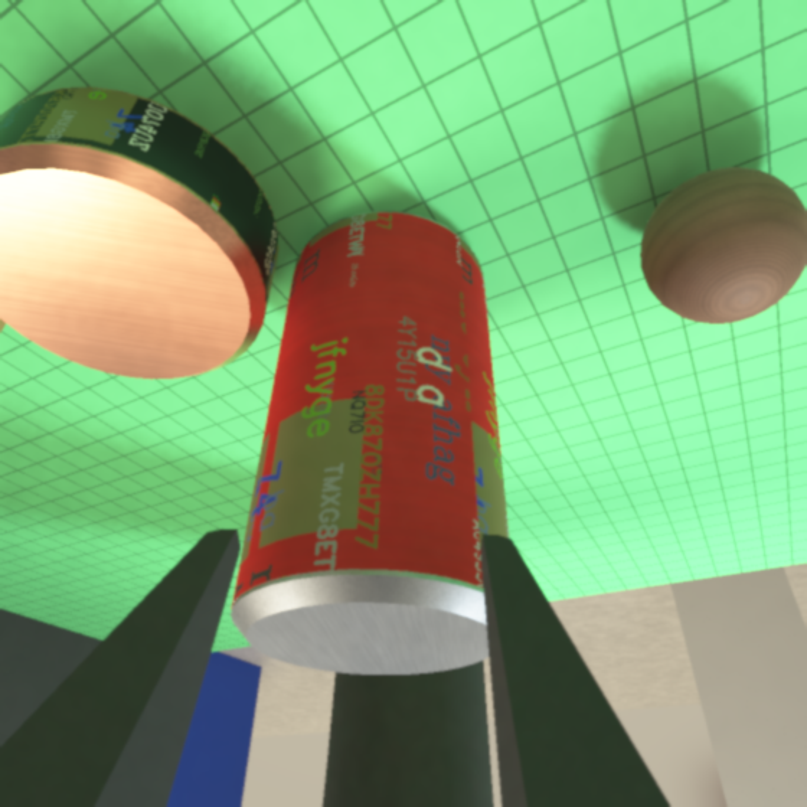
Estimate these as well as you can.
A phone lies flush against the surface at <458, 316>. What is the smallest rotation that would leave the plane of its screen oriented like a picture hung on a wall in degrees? 0
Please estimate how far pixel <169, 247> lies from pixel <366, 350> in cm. 6
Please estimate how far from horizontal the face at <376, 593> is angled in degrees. 45
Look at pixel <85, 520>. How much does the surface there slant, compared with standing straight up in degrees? 90
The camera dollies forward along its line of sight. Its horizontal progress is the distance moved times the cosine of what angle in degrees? 37
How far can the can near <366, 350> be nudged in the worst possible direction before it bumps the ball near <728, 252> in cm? 5
